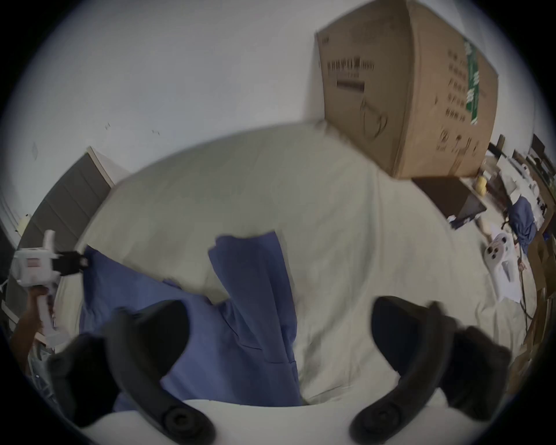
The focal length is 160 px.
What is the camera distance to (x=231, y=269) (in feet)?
0.737

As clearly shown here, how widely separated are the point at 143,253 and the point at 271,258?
1.040ft

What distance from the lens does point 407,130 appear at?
249 millimetres

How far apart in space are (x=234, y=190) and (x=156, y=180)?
449 millimetres

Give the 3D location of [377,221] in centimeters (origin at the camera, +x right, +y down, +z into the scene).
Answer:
(18.3, -0.2, 26.8)

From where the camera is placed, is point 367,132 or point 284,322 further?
point 367,132

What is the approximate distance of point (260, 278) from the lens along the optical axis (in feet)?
0.702

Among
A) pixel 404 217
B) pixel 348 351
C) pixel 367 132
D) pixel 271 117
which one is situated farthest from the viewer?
pixel 271 117

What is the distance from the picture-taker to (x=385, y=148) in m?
0.347

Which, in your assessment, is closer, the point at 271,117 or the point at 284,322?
the point at 284,322

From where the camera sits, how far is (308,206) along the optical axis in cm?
32.0

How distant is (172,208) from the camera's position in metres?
0.394

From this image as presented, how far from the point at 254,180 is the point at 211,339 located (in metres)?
0.354

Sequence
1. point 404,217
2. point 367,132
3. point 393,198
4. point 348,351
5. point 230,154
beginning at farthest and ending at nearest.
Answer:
point 230,154
point 367,132
point 393,198
point 404,217
point 348,351

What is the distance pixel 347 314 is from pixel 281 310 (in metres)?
0.087

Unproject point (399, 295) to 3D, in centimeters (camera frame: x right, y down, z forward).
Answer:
(17.2, 10.2, 17.8)

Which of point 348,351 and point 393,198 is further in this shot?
point 393,198

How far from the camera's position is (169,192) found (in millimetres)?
462

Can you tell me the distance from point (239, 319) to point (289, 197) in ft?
0.819

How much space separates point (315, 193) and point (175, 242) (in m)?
0.320

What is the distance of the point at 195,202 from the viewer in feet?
1.280

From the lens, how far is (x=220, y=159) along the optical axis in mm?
544

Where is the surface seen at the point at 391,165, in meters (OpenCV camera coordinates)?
(0.290, -0.146, 0.339)
